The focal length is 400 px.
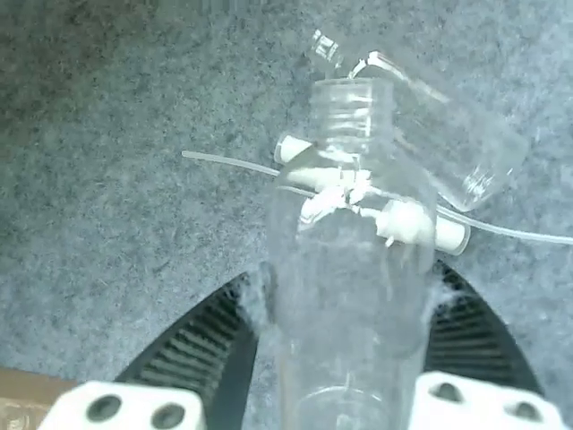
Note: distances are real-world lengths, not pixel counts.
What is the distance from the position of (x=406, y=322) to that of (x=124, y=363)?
0.639ft

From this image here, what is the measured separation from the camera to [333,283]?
0.337 feet

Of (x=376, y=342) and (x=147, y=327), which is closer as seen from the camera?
(x=376, y=342)

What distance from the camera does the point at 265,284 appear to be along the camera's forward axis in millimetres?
112

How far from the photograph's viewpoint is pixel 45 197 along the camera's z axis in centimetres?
24.4

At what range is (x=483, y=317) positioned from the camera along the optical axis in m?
0.097

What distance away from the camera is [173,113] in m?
0.233

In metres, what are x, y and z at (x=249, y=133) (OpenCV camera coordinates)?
(-0.021, -0.045, 0.227)

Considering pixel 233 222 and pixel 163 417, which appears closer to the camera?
pixel 163 417

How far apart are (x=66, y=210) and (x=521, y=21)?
0.271 m

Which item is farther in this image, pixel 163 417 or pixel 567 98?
pixel 567 98

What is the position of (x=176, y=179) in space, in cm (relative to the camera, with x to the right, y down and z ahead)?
(-6.3, -2.0, 23.3)

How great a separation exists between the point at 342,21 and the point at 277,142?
7.4 cm

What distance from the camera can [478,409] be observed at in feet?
0.222

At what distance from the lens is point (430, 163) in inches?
8.41

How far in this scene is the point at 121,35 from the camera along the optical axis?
23.6 cm

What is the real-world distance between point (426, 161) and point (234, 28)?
0.423 feet

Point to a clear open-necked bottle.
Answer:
(346, 260)
